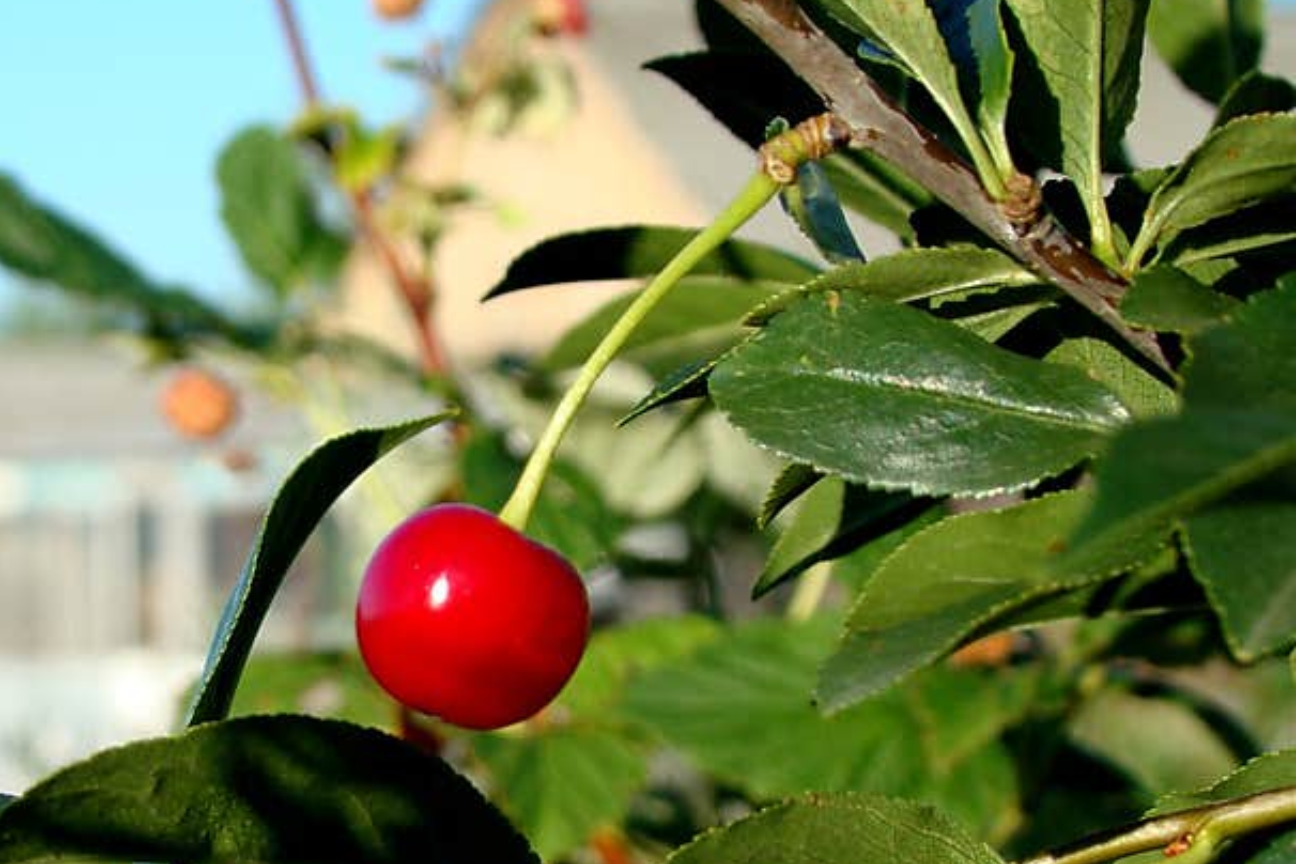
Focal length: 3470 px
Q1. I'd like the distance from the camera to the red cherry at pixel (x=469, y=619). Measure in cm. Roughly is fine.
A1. 29 cm

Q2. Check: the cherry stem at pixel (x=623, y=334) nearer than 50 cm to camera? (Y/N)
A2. Y

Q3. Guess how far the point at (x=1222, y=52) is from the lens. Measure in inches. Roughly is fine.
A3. 15 in

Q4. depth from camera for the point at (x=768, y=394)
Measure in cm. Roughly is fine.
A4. 28 cm

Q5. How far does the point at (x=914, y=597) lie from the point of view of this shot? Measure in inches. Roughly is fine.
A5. 11 in

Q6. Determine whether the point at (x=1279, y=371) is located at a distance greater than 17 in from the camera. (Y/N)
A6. N

